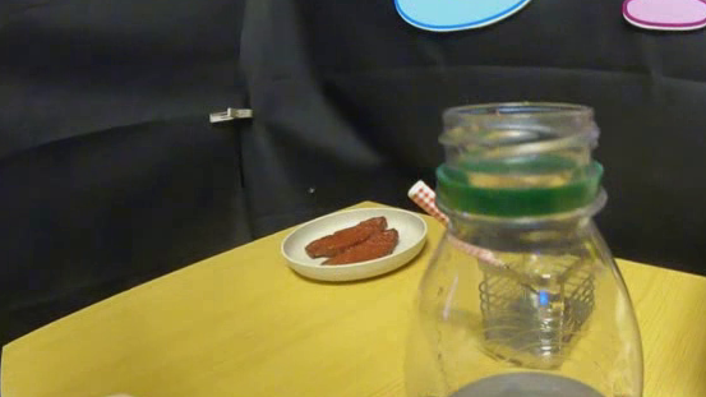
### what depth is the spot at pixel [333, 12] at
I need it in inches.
I'd say 31.3 in.

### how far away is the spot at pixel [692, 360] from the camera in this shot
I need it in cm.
It's roughly 20.3 cm from the lens.

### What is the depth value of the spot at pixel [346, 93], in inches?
Around 31.9 in.

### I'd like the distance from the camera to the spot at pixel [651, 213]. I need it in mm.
That's 409 mm.

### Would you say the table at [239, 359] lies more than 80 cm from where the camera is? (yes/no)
no

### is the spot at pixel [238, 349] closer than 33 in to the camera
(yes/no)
yes

